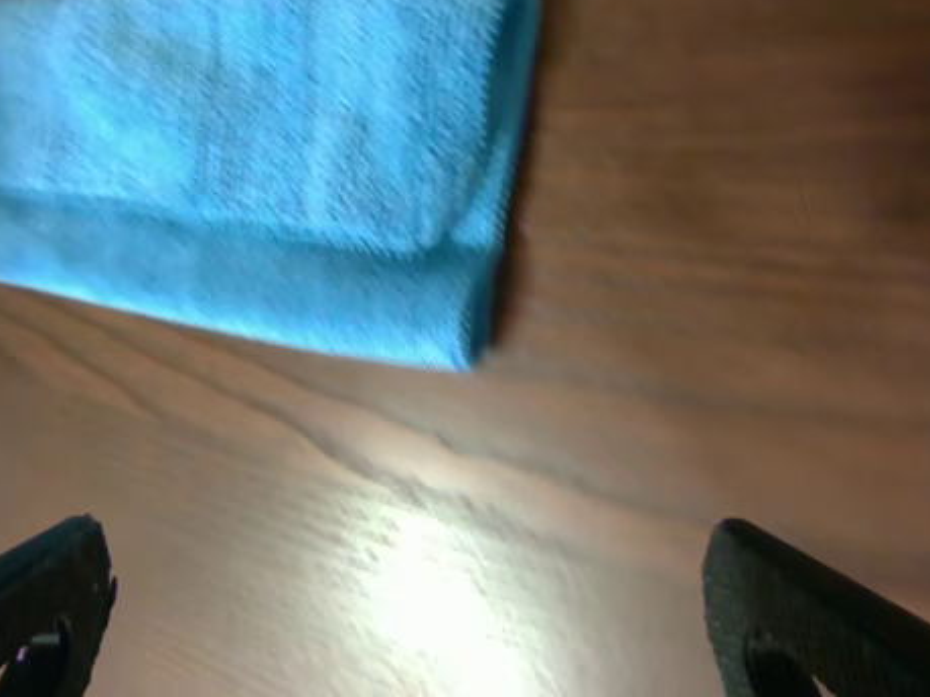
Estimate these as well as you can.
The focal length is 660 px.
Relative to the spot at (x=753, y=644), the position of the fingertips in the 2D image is higher.
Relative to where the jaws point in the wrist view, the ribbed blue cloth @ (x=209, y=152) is 1.4 in up.
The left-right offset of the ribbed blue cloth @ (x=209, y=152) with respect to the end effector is 2.4 in to the left.
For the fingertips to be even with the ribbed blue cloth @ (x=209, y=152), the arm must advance 5.6 in.
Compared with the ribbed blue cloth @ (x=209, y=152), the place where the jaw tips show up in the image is lower.
